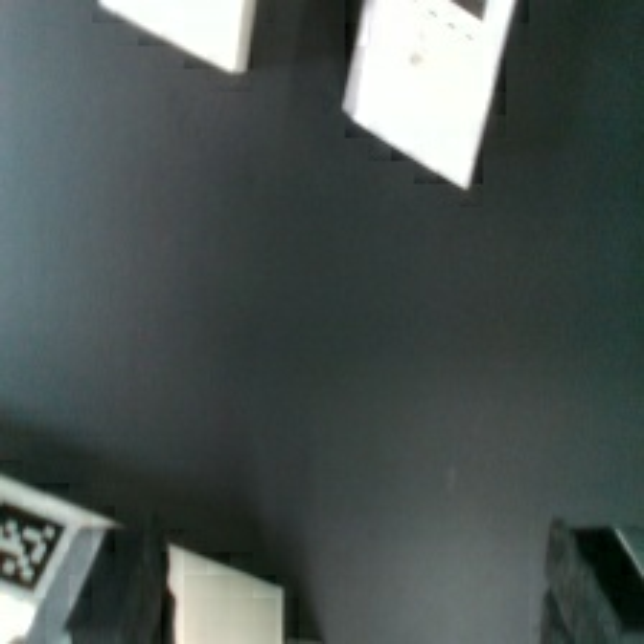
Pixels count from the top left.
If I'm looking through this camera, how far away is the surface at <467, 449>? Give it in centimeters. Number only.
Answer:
15.7
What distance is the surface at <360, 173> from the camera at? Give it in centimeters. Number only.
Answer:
13.9
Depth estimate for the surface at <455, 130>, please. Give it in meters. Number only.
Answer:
0.108
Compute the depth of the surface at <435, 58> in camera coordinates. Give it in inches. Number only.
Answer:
4.2
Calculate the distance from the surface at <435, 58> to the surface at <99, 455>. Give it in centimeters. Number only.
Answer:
12.3
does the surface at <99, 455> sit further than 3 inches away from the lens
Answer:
Yes.
